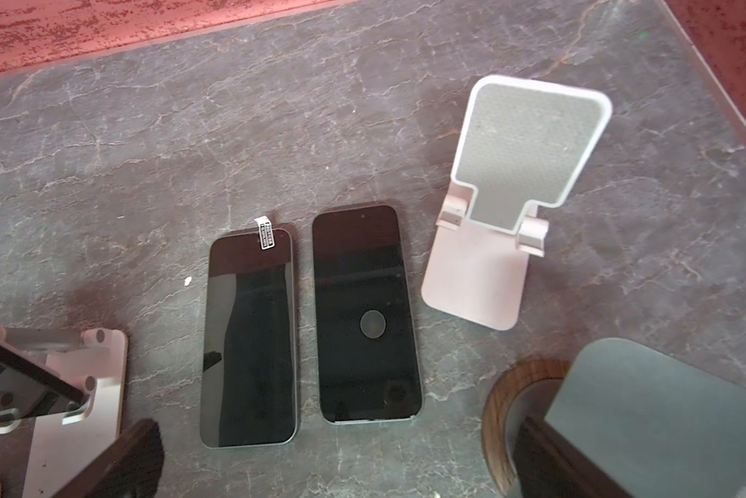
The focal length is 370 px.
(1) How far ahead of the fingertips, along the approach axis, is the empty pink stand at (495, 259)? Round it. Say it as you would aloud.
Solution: Seventeen centimetres
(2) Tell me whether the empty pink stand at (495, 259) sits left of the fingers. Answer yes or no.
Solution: No
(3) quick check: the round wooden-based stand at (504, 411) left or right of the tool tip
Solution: Right
